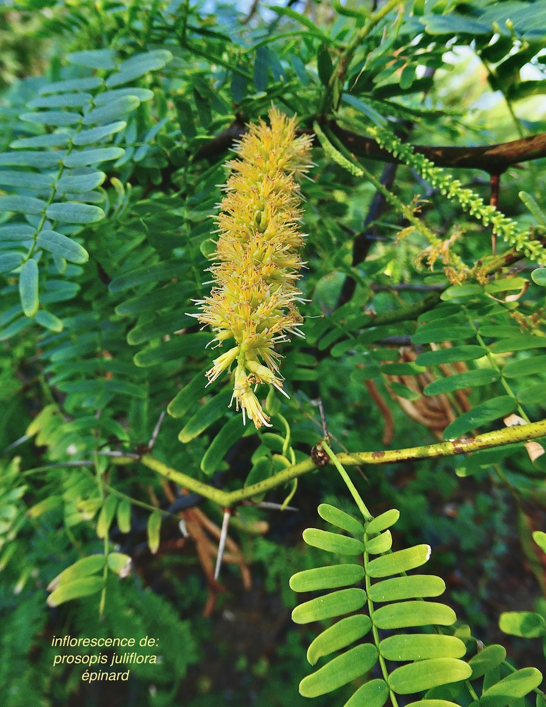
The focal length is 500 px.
Depth ordering question: the green leaflet at pixel (427, 674) in front of the spot at pixel (36, 181) relative to the camera?
yes
Depth ordering question: the spot at pixel (90, 213) in front of the young light green leaf at pixel (413, 615) relative to the camera?
no
How far from the camera would you say the spot at pixel (266, 154) is?
130 millimeters, roughly.
Let me know the depth of the spot at pixel (270, 198).
119 millimeters from the camera.
What is the true 3D distance from the green leaflet at pixel (427, 674) to the young light green leaf at pixel (413, 615)?
Looks like 10 millimeters.
I want to know how far the spot at pixel (90, 213) is from the spot at pixel (270, 198).
They're about 51 millimeters apart.
